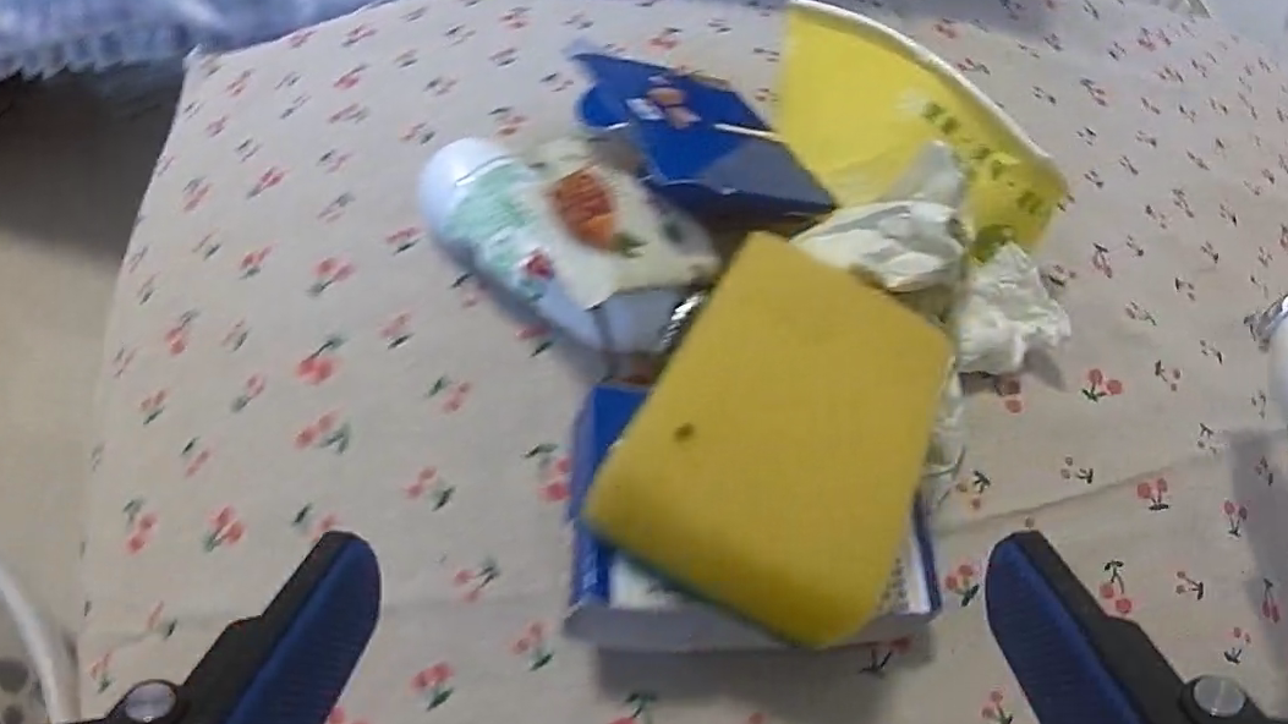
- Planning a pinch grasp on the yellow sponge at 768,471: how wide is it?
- 5.8cm.
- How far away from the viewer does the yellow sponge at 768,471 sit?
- 14.1cm.
